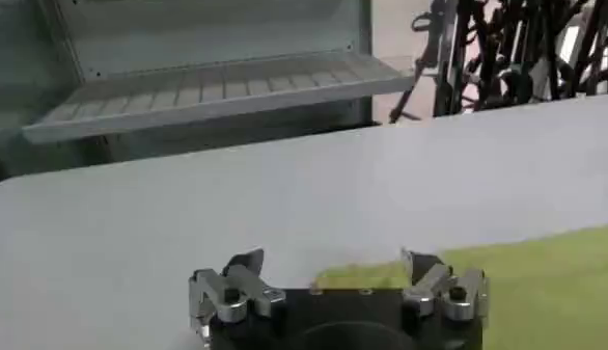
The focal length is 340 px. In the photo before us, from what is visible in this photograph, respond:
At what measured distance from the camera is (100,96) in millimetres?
902

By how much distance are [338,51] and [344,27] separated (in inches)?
3.08

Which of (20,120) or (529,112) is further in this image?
(20,120)

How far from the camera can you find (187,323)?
21.6 centimetres

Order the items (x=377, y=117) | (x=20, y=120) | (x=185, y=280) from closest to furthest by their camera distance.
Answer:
(x=185, y=280) < (x=20, y=120) < (x=377, y=117)

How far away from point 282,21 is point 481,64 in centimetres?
61.3

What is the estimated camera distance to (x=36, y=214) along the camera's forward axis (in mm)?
335

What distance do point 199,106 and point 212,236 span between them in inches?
22.56

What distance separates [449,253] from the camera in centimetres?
25.0

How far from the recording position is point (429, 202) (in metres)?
0.31

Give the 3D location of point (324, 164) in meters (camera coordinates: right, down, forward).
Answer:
(0.023, -0.012, 0.383)

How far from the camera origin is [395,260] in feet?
0.82

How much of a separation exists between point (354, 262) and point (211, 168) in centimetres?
21.4

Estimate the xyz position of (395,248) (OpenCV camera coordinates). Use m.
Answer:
(0.070, 0.056, 0.261)

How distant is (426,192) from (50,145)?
907mm

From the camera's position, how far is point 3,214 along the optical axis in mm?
339

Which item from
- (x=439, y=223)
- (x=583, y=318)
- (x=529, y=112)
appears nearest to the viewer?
(x=583, y=318)

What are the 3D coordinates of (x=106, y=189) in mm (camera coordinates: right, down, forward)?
(-210, 15, 367)

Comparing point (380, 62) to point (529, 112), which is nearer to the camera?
point (529, 112)

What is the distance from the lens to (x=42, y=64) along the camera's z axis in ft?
2.89

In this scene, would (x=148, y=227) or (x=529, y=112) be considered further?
(x=529, y=112)

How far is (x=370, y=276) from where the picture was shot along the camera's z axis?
23.6 cm

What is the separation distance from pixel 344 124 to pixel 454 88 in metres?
0.40
